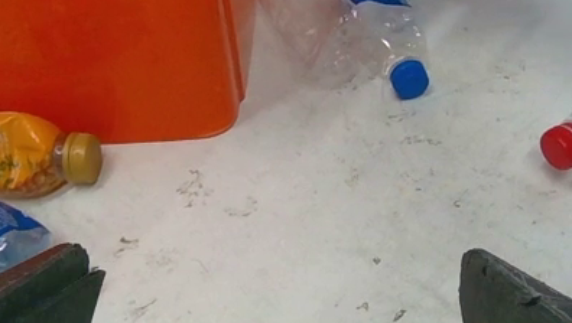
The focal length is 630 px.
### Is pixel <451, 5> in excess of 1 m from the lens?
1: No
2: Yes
1

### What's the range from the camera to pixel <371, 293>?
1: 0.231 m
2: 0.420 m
2

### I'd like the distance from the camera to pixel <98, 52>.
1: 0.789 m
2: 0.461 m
2

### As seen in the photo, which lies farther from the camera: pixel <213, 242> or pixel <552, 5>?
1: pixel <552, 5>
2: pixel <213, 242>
1

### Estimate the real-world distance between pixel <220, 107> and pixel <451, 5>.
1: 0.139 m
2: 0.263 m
2

